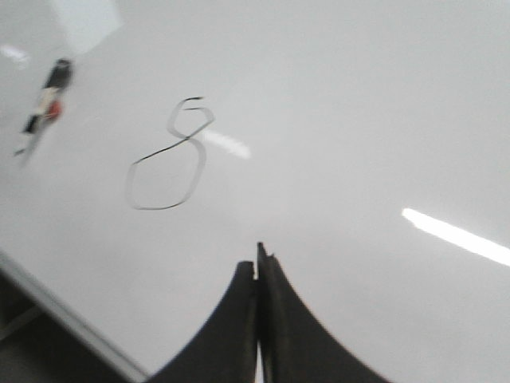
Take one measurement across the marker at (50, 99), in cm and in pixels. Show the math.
Physical size: about 14.1 cm
Edges: (26, 149), (70, 61)
Size in the image = sqrt((70 - 26)^2 + (149 - 61)^2) = 98 px
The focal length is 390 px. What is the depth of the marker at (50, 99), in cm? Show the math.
Distance = focal length * physical size / size in the image = 390 * 14.1 / 98 = 56.1 cm
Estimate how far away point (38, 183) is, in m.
0.549
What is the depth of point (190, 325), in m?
0.421
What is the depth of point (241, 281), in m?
0.098
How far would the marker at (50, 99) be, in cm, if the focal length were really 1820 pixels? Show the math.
Distance = focal length * physical size / size in the image = 1820 * 14.1 / 98 = 261.9 cm
